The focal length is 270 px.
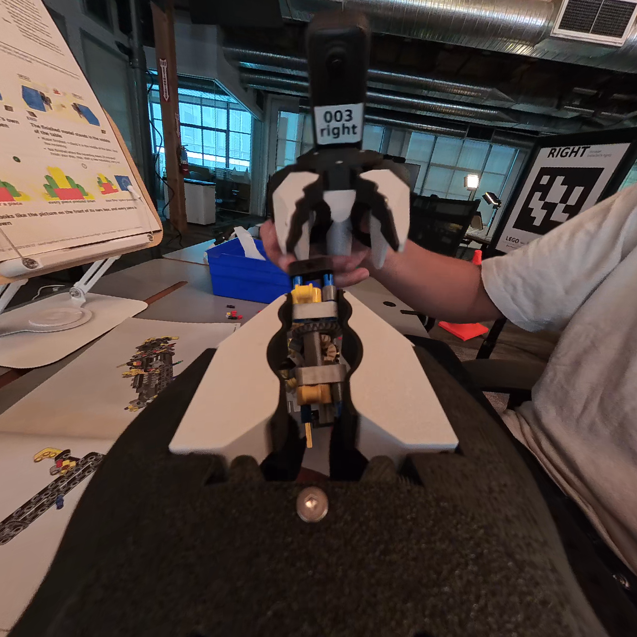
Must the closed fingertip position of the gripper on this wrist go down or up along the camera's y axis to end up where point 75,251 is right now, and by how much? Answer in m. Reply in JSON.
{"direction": "up", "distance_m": 0.068}

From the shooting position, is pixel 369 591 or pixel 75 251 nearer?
pixel 369 591

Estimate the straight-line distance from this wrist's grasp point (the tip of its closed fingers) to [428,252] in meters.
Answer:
0.27

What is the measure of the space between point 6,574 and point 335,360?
0.24 m

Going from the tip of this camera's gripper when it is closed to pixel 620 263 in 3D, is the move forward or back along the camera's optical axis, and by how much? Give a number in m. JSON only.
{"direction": "forward", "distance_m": 0.159}

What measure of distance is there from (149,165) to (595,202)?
1.06 metres

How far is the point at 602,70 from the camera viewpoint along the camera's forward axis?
378.1cm

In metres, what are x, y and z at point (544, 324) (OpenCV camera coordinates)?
(0.323, 0.009, 0.382)

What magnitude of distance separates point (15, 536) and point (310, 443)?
8.79 inches

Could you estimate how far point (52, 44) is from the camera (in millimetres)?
378

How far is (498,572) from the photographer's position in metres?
0.04

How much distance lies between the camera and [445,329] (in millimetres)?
2389

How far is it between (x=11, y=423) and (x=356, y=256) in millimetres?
372

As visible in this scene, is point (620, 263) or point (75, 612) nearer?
point (75, 612)

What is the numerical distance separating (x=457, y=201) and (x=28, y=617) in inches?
59.70

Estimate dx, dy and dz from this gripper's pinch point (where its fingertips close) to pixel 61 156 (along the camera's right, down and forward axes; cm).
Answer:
(-34.2, -20.2, 20.3)

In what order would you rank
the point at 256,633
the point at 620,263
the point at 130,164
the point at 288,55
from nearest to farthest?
the point at 256,633
the point at 620,263
the point at 130,164
the point at 288,55

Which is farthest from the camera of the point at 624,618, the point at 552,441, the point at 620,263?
the point at 552,441

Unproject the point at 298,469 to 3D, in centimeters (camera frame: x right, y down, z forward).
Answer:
(-2.0, 14.8, 26.1)

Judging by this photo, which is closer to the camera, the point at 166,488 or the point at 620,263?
the point at 166,488

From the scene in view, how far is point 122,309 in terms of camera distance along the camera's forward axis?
48.9cm

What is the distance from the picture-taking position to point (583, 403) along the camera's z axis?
0.31 meters

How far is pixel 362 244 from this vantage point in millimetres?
253

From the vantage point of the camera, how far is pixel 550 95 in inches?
170.26

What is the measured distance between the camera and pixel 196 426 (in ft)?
0.22

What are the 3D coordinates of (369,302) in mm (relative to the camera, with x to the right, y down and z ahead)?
(139, -44, 723)

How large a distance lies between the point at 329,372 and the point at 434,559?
0.266 ft
